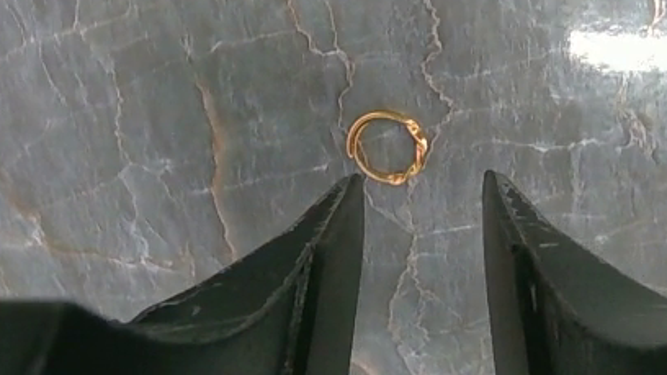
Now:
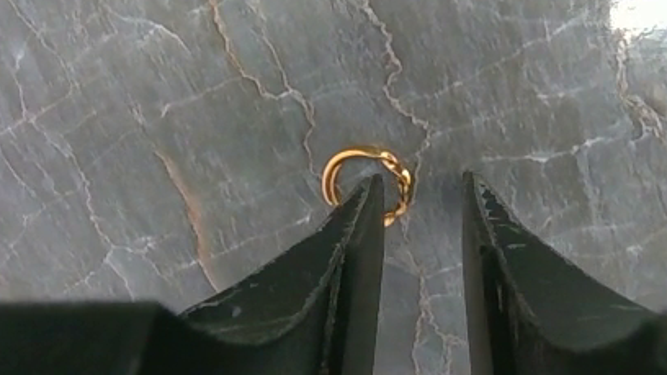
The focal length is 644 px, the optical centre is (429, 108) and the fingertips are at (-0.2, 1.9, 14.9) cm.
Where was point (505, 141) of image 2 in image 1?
[515, 128]
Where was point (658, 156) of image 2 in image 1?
[637, 163]
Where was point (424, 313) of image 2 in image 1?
[409, 268]
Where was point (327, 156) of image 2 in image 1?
[357, 114]
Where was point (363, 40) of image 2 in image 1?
[414, 19]
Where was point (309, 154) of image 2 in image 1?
[341, 110]
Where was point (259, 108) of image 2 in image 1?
[304, 61]
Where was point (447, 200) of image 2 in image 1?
[454, 171]
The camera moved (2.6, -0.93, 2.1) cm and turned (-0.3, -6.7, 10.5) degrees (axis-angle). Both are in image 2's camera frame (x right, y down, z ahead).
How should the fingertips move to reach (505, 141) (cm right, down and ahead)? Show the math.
Match in image 1: (515, 128)
Lens distortion: small
Corrected for the turn = (515, 128) rotated by (0.3, 6.7, -10.5) degrees = (595, 102)
Parallax in x = 595 − 505 = 90 px
Pixels from centre = 595 − 429 = 166 px
Depth = (focal length × move right − pixels from centre × move ahead) / parallax = (644 × 2.6 − 166 × 2.1) / 90 = (1674.4 − 348.6) / 90 = 1325.8 / 90 = 14.7 cm
Right of the camera = (x − centre x) × depth / focal length = (505 − 429) × 14.7 / 644 = 1.7 cm
Down from the camera = (y − centre y) × depth / focal length = (141 − 108) × 14.7 / 644 = 0.8 cm
From the fingertips = (right, down, depth) − fingertips = (1.7, 0.8, 14.7) − (-0.2, 1.9, 14.9) = (1.9, -1.1, -0.2) cm
Is that point where the fingertips would close? maybe
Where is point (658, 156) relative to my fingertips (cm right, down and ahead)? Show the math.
Match in image 1: (637, 163)
Lens distortion: small
Corrected for the turn = (637, 163) rotated by (0.3, 6.7, -10.5) degrees = (730, 114)
Parallax in x = 730 − 658 = 72 px
Pixels from centre = 730 − 429 = 301 px
Depth = (focal length × move right − pixels from centre × move ahead) / parallax = (644 × 2.6 − 301 × 2.1) / 72 = (1674.4 − 632.1) / 72 = 1042.3 / 72 = 14.5 cm
Right of the camera = (x − centre x) × depth / focal length = (658 − 429) × 14.5 / 644 = 5.2 cm
Down from the camera = (y − centre y) × depth / focal length = (156 − 108) × 14.5 / 644 = 1.1 cm
From the fingertips = (right, down, depth) − fingertips = (5.2, 1.1, 14.5) − (-0.2, 1.9, 14.9) = (5.4, -0.8, -0.4) cm
Is that point where the fingertips would close? no
